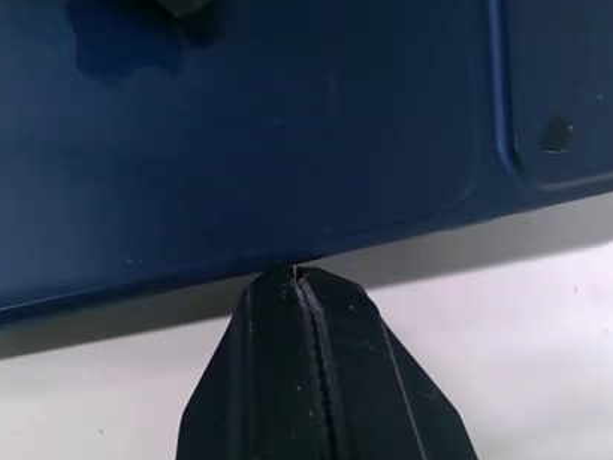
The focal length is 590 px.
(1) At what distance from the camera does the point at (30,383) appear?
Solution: 93 millimetres
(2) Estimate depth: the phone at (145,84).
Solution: 83 millimetres
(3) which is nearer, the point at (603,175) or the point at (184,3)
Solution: the point at (184,3)
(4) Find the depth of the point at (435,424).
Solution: 64 millimetres
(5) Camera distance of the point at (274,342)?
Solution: 70 millimetres
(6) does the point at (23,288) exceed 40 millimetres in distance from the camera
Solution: yes
